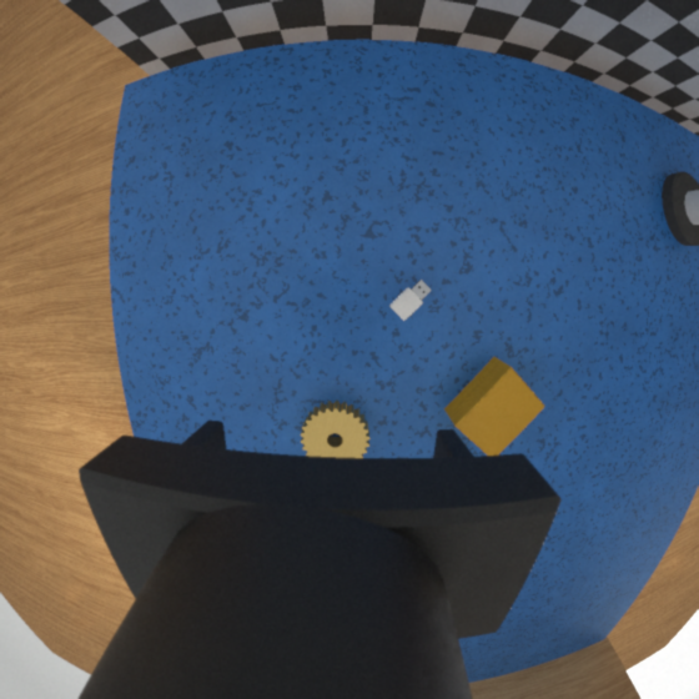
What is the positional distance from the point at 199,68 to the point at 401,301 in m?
0.305

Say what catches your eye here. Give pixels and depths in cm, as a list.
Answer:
- USB stick (410, 300): 26.3 cm
- block (494, 407): 25.0 cm
- gear (335, 423): 27.4 cm

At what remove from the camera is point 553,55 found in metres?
0.235

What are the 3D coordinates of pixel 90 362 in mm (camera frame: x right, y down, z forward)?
(-960, 49, 990)

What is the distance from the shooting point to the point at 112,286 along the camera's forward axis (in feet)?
0.889

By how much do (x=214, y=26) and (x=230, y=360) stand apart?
1.163 ft

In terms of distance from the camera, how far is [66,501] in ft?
3.783

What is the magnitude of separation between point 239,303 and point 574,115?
0.379 meters

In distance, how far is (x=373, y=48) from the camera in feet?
0.724

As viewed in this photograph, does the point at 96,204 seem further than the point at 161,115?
Yes

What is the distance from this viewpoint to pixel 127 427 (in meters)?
1.040

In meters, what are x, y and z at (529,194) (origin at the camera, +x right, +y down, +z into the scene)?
(0.161, -0.139, 0.248)

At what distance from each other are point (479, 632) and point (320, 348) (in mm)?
237

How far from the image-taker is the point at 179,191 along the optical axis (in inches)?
9.94

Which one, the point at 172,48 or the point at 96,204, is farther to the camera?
the point at 96,204

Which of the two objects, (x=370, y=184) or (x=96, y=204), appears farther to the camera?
(x=96, y=204)

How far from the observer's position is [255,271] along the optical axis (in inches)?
10.55

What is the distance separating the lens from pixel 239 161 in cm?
24.7
